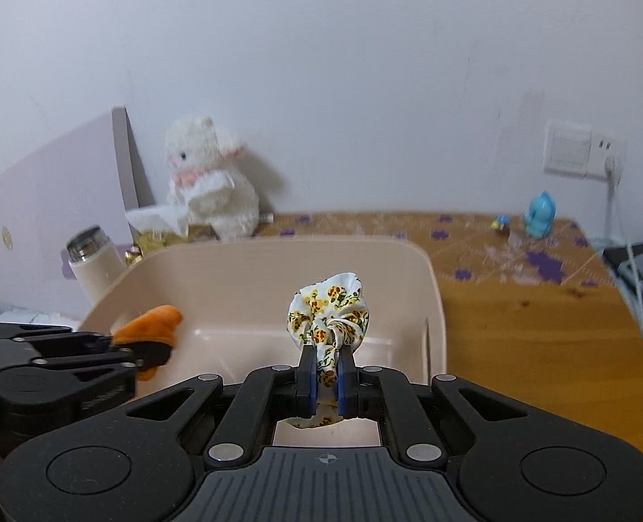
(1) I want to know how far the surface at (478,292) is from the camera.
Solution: Approximately 0.379 metres.
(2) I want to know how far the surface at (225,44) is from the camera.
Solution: Approximately 0.466 metres.
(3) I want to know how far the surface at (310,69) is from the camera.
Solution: Approximately 0.471 metres.
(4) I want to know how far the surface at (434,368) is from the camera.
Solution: Approximately 0.185 metres.
